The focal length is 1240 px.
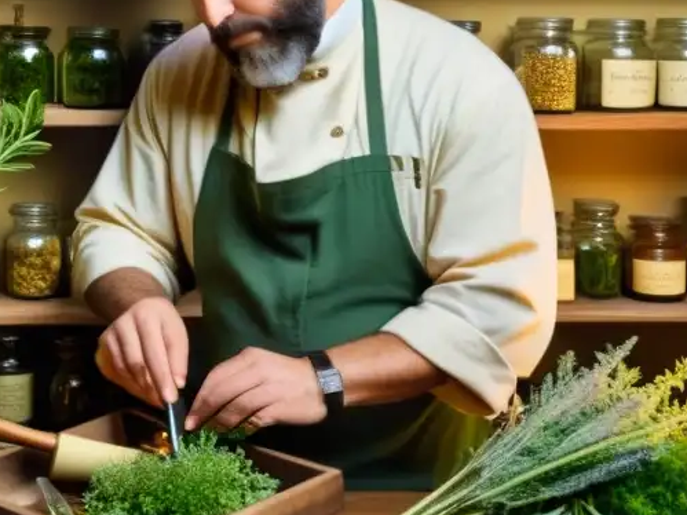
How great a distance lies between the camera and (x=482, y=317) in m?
1.75

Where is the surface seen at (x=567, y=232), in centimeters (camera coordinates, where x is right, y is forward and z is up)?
(43, 242, 5)

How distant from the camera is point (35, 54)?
2250 millimetres

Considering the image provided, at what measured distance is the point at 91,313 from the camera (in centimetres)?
224

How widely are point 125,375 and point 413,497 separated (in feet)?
1.32

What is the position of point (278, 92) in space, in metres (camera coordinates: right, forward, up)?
(-0.10, 1.89, 0.25)

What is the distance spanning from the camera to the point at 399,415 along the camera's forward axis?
6.18ft

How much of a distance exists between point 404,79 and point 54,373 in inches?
37.9

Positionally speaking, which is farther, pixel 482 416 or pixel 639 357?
pixel 639 357

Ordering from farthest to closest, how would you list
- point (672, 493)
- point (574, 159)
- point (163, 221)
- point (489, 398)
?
point (574, 159), point (163, 221), point (489, 398), point (672, 493)

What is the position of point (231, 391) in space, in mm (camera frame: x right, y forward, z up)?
(-131, 1455, -156)

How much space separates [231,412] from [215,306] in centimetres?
49

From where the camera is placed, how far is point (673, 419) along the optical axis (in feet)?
4.16

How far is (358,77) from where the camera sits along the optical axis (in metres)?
1.89

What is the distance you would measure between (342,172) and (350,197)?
0.04 metres

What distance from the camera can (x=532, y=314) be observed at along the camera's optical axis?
5.78ft

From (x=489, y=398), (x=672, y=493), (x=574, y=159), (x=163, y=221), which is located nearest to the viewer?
(x=672, y=493)

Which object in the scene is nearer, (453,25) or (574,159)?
(453,25)

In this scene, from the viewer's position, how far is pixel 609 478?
1.24 metres

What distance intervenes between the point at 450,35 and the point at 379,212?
0.33 meters

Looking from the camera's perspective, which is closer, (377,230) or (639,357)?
(377,230)

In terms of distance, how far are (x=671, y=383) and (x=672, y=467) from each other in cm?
13

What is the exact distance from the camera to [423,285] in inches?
74.9
